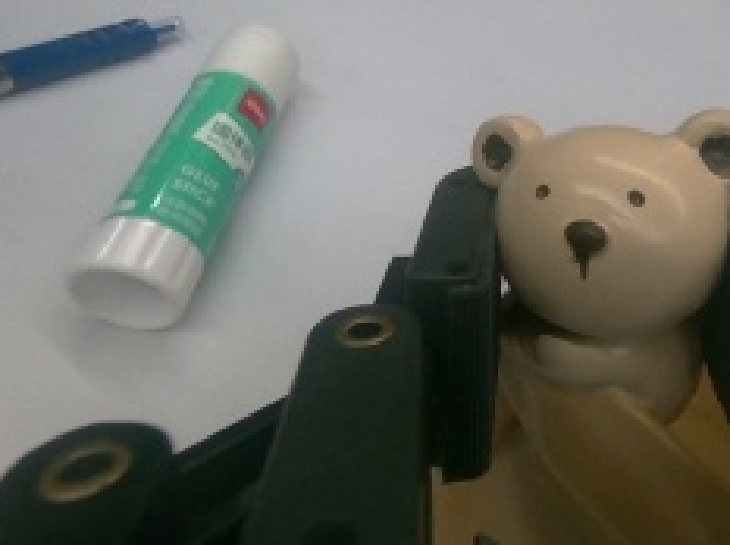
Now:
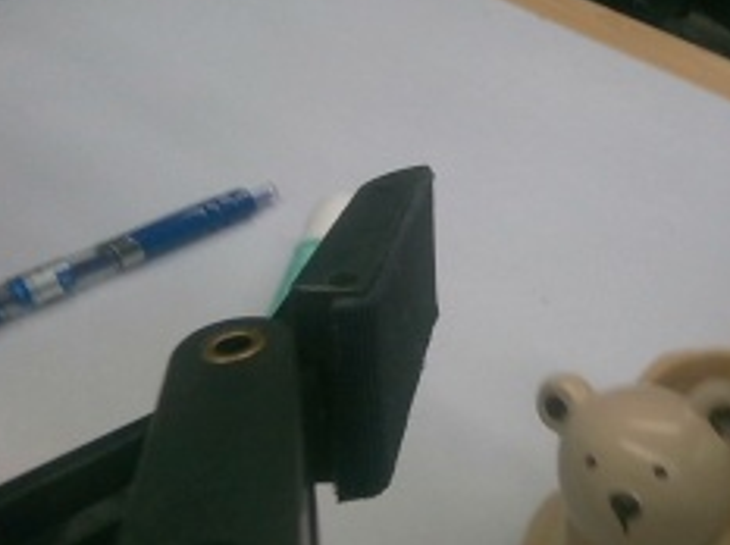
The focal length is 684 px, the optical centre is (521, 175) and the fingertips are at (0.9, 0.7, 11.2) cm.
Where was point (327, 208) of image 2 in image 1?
[232, 42]
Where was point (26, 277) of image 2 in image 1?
out of view
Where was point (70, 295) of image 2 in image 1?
out of view
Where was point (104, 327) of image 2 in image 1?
out of view
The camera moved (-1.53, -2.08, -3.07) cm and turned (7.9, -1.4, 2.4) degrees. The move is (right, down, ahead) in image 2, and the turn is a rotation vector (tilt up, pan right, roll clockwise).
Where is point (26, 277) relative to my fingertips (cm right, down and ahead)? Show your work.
Same point in image 1: out of view, so can't triangulate
Estimated depth ~ 21.8 cm
Right of the camera ~ -16.0 cm
Down from the camera ~ 3.3 cm
From the fingertips = (right, down, depth) - fingertips = (-16.0, 3.3, 21.8) - (0.9, 0.7, 11.2) = (-16.9, 2.6, 10.6) cm
Between the fingers? no
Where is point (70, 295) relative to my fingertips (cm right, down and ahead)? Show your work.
Same point in image 1: out of view, so can't triangulate
Estimated depth ~ 22.5 cm
Right of the camera ~ -15.0 cm
Down from the camera ~ 4.0 cm
From the fingertips = (right, down, depth) - fingertips = (-15.0, 4.0, 22.5) - (0.9, 0.7, 11.2) = (-15.9, 3.3, 11.3) cm
Between the fingers? no
